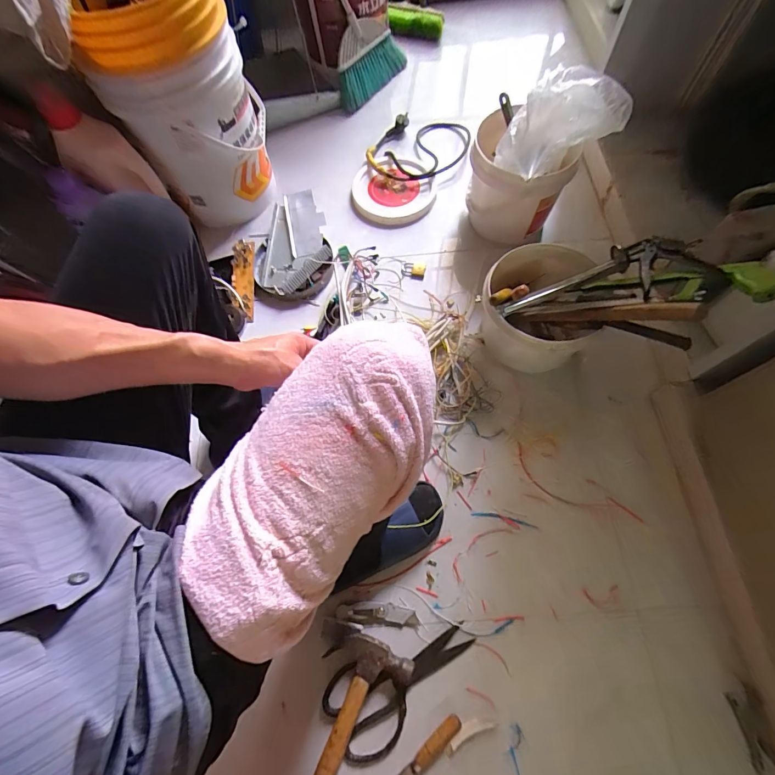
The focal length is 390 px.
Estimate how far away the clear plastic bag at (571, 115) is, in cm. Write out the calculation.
Opposite edges: (494, 161), (621, 85)
Physical size ≈ 29.8 cm
Size in pixels = √((621 − 494)² + (161 − 85)²) = 148 px
Depth = focal length × physical size ÷ size in pixels = 390 × 29.8 ÷ 148 = 78.5 cm
